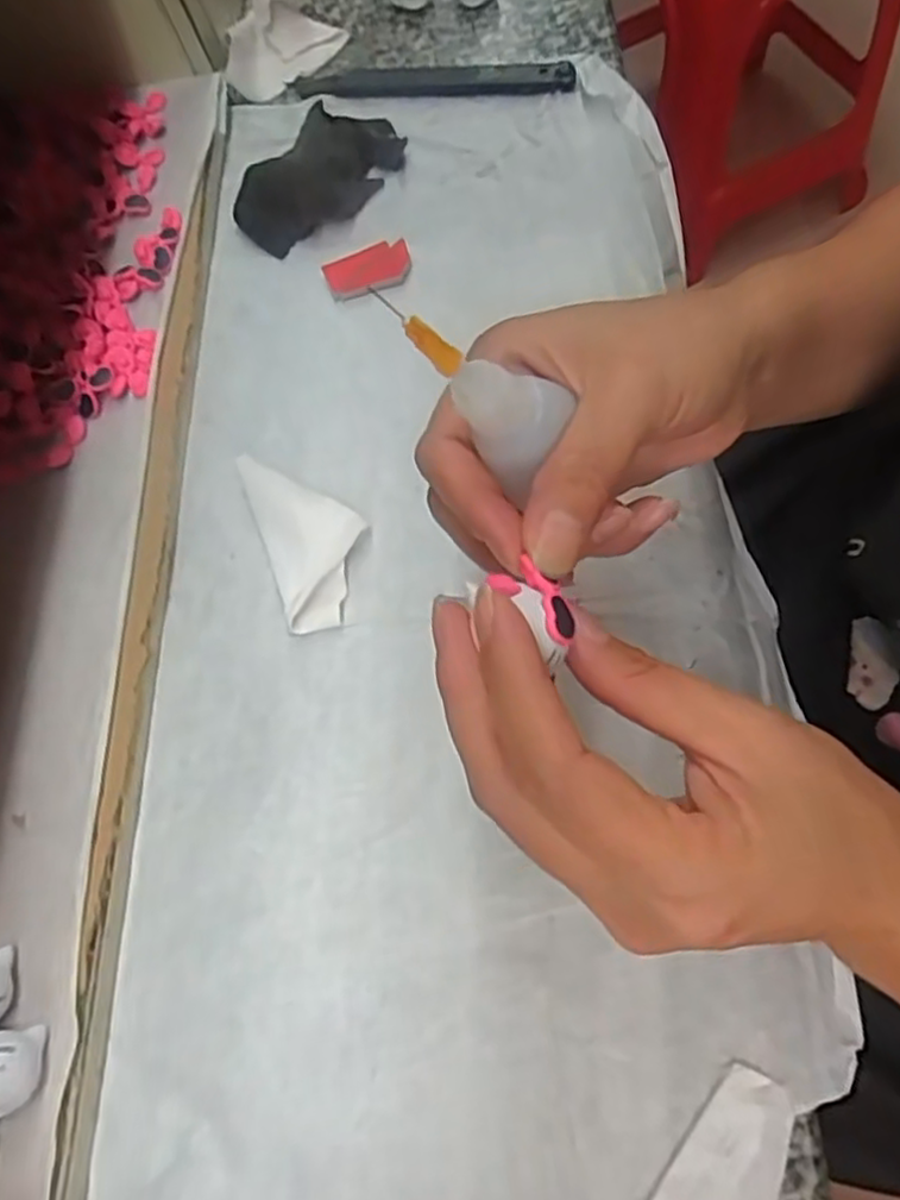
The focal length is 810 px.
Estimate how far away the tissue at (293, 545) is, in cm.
31.6
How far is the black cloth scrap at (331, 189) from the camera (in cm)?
38.1
